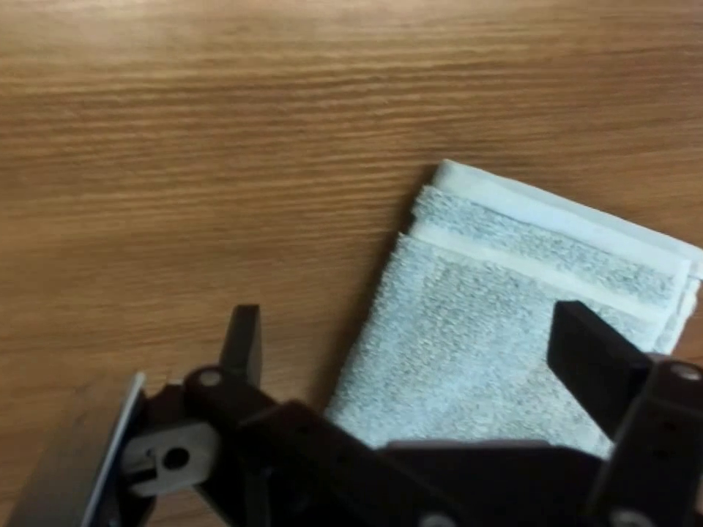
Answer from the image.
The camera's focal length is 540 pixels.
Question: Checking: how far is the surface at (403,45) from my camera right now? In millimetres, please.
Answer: 249 millimetres

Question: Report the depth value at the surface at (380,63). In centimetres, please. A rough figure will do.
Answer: 25 centimetres

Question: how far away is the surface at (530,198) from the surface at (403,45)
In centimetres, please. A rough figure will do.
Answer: 9 centimetres

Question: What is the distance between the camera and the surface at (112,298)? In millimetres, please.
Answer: 257 millimetres

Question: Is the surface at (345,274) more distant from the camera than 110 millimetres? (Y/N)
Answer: Y

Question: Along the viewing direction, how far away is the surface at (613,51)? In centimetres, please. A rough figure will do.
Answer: 27 centimetres

